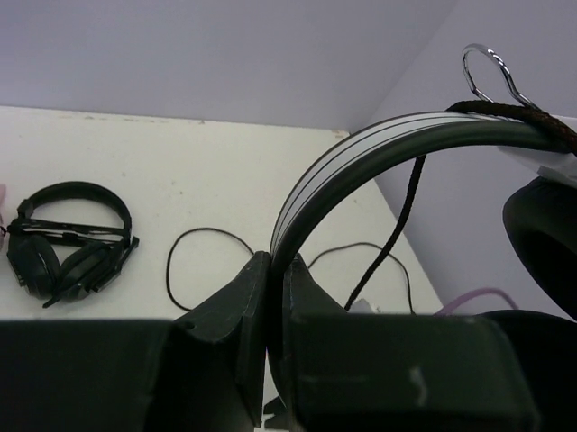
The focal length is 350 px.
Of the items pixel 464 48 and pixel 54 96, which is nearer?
pixel 54 96

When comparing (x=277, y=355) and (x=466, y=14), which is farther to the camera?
(x=466, y=14)

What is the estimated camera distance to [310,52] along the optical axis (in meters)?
0.754

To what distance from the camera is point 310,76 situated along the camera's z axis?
0.814 metres

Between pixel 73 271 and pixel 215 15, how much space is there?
0.484m

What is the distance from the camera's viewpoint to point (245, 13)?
0.635m

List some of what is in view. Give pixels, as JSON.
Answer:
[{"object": "thin black cable", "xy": [403, 220]}]

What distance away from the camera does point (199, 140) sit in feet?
2.563

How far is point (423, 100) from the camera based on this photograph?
0.862 m

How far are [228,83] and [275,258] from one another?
0.713 metres

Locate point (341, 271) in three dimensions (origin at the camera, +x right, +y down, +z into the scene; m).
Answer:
(0.106, 0.108, 0.747)

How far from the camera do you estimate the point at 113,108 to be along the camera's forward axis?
2.333 ft

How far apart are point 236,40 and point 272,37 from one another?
7.3cm

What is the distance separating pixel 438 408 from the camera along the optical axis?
3.0cm

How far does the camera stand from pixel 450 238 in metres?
0.815

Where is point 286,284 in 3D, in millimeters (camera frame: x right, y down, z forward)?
(-1, 19, 105)

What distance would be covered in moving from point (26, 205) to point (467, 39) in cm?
89.1

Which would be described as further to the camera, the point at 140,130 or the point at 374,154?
the point at 140,130
